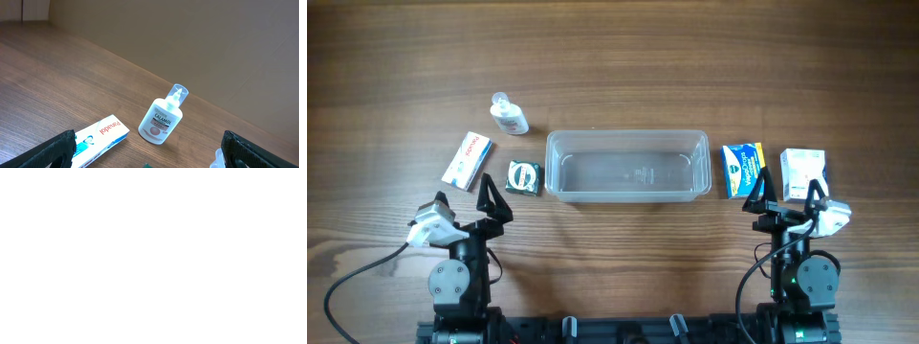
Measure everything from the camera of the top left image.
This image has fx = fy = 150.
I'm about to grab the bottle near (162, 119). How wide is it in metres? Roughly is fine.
That'd be about 0.06 m.
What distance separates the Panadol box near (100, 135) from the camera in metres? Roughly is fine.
0.25 m from the camera.
